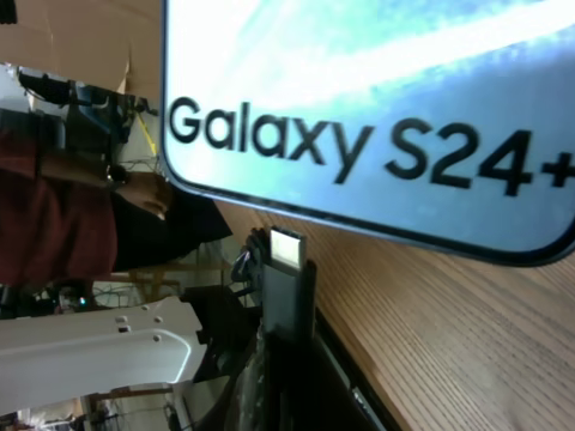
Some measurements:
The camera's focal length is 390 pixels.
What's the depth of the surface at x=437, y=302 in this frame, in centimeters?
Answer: 36
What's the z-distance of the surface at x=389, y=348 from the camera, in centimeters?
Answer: 40
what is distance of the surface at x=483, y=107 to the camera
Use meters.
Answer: 0.05
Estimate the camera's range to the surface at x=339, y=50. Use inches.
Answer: 2
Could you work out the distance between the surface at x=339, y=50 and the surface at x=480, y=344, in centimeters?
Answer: 34
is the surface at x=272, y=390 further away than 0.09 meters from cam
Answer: no
